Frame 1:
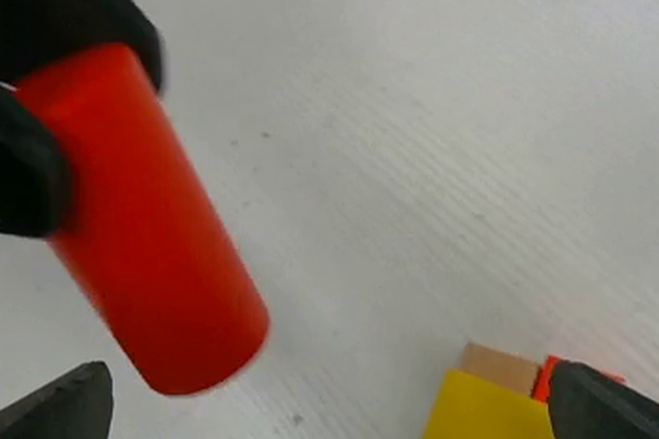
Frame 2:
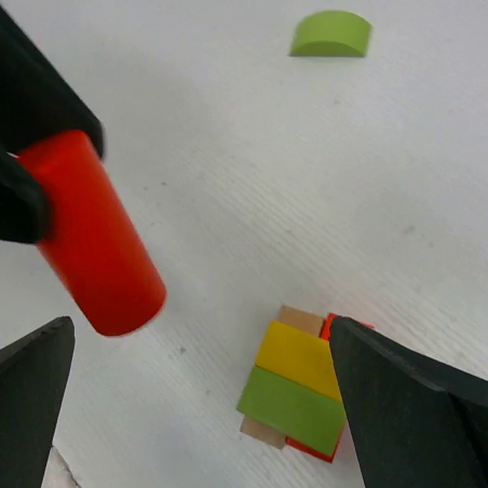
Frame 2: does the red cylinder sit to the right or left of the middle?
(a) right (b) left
b
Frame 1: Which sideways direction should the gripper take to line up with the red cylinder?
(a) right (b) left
b
